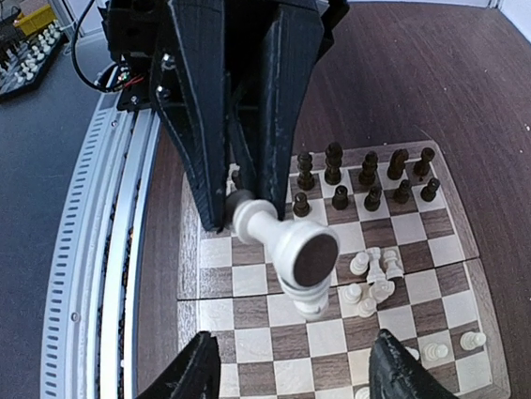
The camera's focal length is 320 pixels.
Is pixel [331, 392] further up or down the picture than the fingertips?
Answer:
Pixel [331, 392] is further down in the picture.
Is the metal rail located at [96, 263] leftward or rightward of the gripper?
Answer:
Left, as far as I can tell.
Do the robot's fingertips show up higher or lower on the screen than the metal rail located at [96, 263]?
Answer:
In the frame, the robot's fingertips appear lower than the metal rail located at [96, 263].
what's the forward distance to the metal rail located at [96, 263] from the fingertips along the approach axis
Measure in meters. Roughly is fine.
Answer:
About 0.18 meters, forward only.
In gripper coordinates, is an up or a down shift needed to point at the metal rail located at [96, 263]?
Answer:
Go down.
